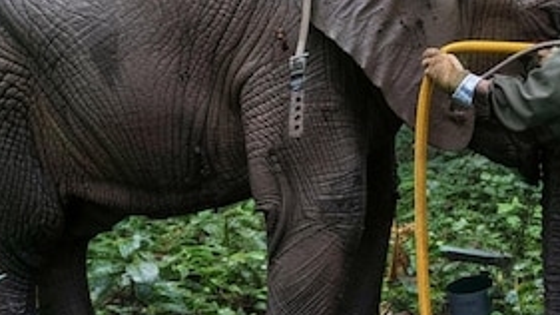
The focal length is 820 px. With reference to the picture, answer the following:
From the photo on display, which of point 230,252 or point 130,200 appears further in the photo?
point 230,252

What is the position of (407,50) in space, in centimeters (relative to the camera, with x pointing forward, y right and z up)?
(308, 49, 41)

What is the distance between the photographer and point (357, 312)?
3835 millimetres

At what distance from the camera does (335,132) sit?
3.17 meters

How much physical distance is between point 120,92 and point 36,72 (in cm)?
37

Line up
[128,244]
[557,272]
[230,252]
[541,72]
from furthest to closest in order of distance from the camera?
[230,252] → [128,244] → [557,272] → [541,72]

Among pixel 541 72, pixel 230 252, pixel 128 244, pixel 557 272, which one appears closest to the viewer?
pixel 541 72

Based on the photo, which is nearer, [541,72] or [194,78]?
[541,72]

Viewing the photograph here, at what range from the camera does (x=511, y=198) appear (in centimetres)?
609

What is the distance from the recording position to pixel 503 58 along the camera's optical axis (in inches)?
128

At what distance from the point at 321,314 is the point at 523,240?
84.2 inches

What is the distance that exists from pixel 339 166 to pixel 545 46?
901 mm

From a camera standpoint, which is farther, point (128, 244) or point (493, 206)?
point (493, 206)

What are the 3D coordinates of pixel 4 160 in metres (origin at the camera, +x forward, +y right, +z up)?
(3.51, -1.13, -0.01)

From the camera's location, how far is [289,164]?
318 centimetres

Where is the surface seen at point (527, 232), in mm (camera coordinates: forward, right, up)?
(5231, 1616, -491)

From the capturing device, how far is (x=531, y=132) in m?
2.81

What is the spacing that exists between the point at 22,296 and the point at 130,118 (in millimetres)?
986

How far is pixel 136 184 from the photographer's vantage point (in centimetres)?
356

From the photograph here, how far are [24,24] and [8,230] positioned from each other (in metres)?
0.88

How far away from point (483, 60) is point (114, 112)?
4.97ft

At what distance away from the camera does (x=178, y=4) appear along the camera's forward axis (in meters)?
3.31

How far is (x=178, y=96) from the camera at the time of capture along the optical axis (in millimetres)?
3360
